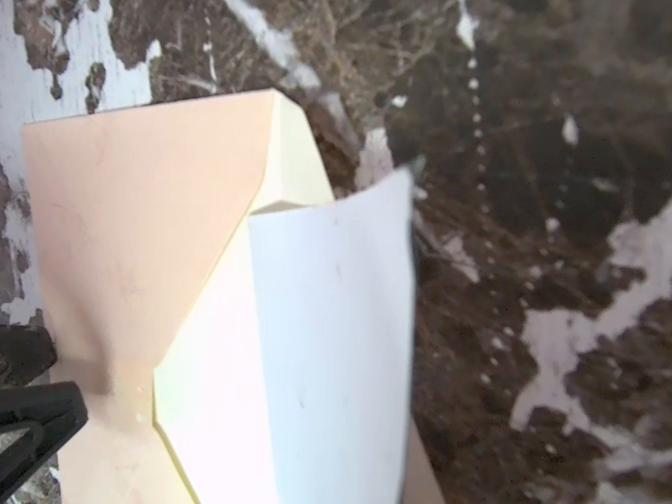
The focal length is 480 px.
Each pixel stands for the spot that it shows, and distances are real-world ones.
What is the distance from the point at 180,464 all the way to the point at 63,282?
0.239 feet

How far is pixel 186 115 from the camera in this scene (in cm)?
13.0

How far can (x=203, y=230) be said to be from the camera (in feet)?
0.429

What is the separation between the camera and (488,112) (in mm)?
90

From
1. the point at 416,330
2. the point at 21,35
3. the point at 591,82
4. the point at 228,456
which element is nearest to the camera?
the point at 591,82

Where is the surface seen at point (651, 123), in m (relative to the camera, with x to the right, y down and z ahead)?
(0.051, -0.019, 0.077)

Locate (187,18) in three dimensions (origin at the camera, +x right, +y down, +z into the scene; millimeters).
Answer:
(-38, -55, 128)

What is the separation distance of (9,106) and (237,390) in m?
0.130

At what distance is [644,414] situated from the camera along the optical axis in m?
0.080

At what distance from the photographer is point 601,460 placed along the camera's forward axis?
0.084 m

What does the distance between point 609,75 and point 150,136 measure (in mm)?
114

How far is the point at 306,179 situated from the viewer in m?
0.112

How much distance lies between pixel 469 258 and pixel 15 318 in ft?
0.598

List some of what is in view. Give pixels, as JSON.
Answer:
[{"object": "letter", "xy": [333, 341]}]

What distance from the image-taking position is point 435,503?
0.333 ft

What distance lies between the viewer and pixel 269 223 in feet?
0.388

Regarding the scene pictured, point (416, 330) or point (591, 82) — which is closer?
point (591, 82)

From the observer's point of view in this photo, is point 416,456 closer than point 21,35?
Yes
